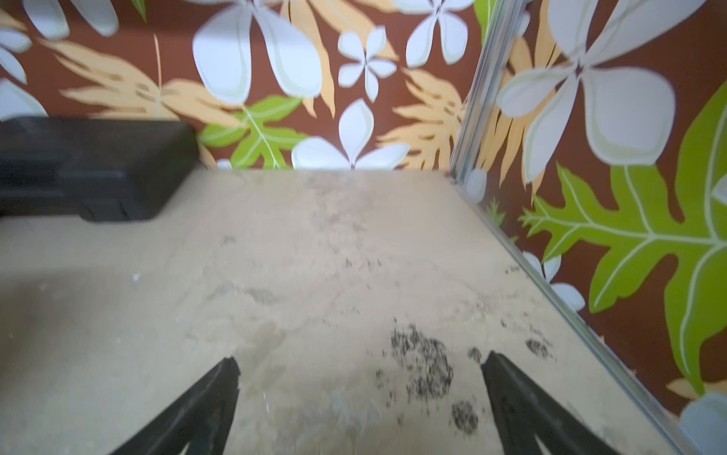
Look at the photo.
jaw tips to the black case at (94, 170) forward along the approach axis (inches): 7.7
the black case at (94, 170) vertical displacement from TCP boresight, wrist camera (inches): 0.7 up
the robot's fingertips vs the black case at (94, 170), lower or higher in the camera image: lower
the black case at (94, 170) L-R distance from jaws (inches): 11.1 to the left
